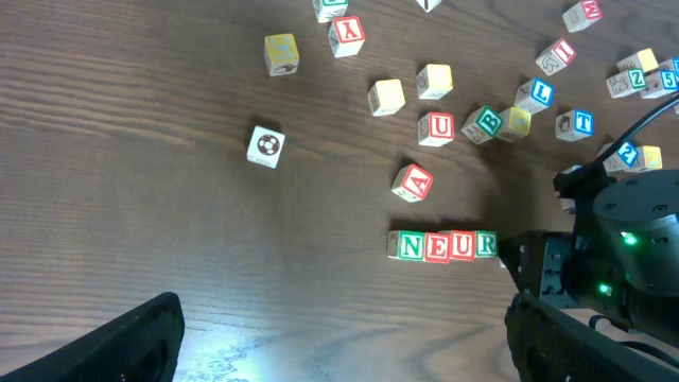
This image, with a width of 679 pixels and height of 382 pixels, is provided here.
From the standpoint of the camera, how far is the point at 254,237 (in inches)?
13.76

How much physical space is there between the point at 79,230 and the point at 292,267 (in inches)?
7.83

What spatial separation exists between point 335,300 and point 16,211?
0.30m

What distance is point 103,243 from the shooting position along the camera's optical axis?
315mm

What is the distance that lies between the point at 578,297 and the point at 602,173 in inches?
4.47

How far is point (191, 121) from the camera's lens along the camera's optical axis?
1.148 ft

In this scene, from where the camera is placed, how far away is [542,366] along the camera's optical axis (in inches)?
3.00

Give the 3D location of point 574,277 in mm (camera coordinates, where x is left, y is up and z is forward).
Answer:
(-204, -75, 299)

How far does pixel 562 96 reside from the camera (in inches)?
18.83

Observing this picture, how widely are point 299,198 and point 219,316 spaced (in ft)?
0.46

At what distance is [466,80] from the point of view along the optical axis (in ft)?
1.45

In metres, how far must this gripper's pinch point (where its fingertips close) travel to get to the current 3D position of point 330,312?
0.28

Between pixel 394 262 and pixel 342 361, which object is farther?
pixel 394 262

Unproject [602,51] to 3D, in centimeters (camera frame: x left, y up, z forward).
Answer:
(-38.9, 21.0, 50.9)

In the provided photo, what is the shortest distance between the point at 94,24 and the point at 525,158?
513mm

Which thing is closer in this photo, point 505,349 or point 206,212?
point 206,212

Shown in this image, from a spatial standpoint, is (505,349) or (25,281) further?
(505,349)

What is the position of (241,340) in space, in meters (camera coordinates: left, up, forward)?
(0.098, -0.144, 0.333)

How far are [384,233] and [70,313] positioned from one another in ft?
1.00

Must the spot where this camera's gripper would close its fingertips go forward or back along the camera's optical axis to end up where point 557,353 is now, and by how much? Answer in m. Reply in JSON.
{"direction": "back", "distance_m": 0.025}

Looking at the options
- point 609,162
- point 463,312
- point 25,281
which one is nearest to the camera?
point 25,281

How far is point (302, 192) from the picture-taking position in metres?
0.37

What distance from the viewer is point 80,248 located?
1.018ft

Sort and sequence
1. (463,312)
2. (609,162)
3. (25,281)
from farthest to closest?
1. (609,162)
2. (463,312)
3. (25,281)

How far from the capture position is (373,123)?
0.40 metres

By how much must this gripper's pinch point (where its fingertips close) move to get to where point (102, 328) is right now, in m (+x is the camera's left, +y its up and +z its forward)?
(0.051, 0.004, -0.021)

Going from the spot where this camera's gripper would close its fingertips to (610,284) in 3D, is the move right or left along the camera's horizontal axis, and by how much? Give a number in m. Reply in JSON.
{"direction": "right", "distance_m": 0.212}
